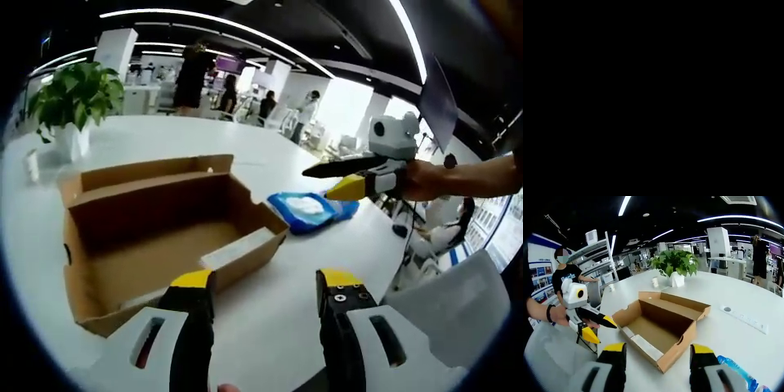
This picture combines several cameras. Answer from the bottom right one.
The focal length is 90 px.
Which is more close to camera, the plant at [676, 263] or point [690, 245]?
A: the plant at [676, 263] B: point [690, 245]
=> A
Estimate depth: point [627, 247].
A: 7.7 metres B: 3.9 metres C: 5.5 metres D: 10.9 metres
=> C
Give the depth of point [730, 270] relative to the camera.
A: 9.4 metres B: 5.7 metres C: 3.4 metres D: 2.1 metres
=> D
